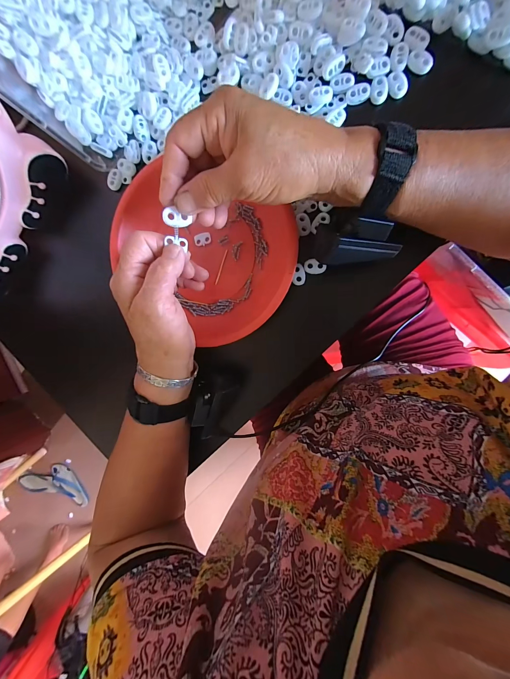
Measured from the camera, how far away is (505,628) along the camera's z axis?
121 mm

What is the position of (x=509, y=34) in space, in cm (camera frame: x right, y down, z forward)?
(20.6, -24.7, 21.6)

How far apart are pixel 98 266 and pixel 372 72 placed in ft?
1.289

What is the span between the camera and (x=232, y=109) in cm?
16.6

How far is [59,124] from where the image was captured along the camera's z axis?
273 millimetres

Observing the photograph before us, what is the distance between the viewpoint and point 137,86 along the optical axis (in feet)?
0.895

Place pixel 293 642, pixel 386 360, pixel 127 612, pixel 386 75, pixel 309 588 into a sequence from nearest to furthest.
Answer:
pixel 293 642
pixel 309 588
pixel 127 612
pixel 386 75
pixel 386 360

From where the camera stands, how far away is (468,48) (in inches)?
9.31

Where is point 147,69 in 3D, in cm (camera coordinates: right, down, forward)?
(-10.7, -27.1, 26.7)

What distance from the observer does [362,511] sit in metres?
0.193

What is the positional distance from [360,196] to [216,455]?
4.164ft

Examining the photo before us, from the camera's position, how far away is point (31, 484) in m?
1.320

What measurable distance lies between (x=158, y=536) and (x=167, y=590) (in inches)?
2.94

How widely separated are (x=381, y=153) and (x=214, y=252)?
176 mm

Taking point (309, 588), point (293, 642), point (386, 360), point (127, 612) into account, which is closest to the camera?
point (293, 642)

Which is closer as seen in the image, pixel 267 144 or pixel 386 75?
pixel 267 144

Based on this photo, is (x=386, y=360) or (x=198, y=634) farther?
(x=386, y=360)

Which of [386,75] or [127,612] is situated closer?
[127,612]

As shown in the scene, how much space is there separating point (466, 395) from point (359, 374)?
0.164m

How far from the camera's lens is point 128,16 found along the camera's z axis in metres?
0.255

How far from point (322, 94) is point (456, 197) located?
0.168 metres

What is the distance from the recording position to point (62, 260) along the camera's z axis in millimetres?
355

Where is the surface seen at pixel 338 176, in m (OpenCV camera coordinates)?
(0.056, -0.111, 0.181)
